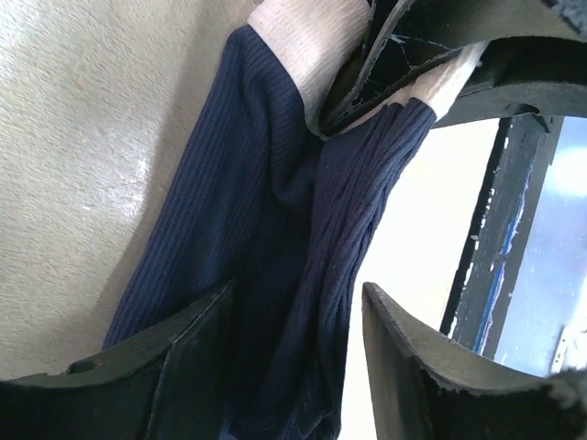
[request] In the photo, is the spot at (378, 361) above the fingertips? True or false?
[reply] False
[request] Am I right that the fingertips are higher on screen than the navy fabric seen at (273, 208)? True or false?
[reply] False
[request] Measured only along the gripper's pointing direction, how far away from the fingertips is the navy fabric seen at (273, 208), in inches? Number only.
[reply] 0.9
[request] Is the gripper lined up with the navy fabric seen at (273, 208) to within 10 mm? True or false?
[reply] False
